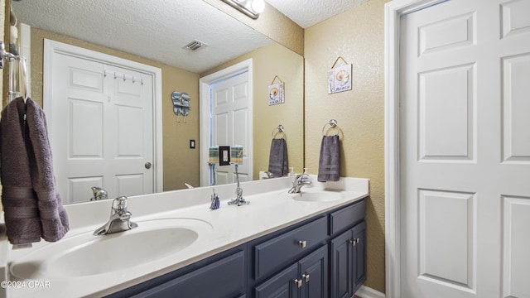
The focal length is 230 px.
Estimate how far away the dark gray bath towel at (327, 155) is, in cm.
178.5
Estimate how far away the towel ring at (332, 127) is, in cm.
182.4
